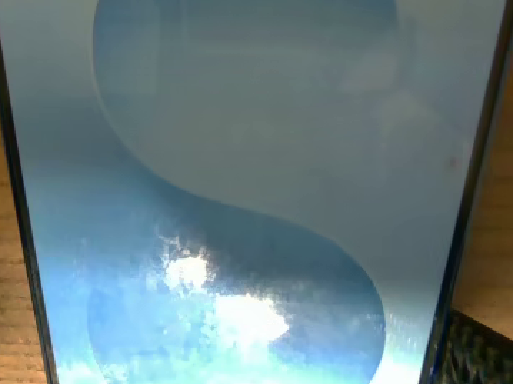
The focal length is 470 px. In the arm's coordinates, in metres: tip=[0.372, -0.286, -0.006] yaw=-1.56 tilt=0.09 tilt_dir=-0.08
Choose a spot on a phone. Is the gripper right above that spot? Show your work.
Phone: pixel (247, 57)
Where the gripper would land: (197, 336)
Error right in the picture ≈ 0.007 m
Error up in the picture ≈ 0.057 m
Picture right, in the arm's axes = (cos(yaw), sin(yaw)) = (cos(-1.56), sin(-1.56)) = (0.011, -1.000)
Picture up, in the arm's axes = (-sin(yaw), cos(yaw)) = (1.000, 0.011)
Move = error right × picture right + error up × picture up = 0.007 × (0.011, -1.000) + 0.057 × (1.000, 0.011) = (0.057, -0.006) m
Goal = tip + move = (0.372, -0.286) + (0.057, -0.006) = (0.429, -0.292) m
Length of the move = √(0.057² + (-0.006)²) = 0.057 m
Lined up (within 0.02 m)? 0.057 ≥ 0.02, so no
